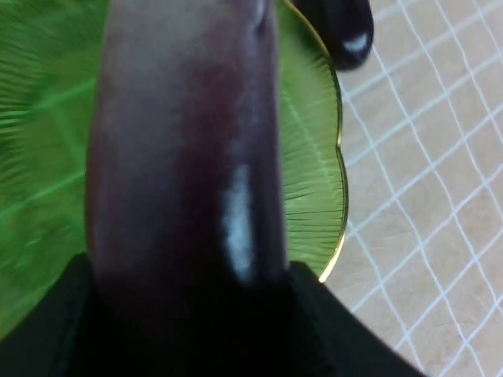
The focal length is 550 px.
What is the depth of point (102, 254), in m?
0.10
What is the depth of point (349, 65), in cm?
36.9
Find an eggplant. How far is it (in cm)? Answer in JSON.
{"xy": [186, 221], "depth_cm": 9.3}
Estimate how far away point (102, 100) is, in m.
0.10
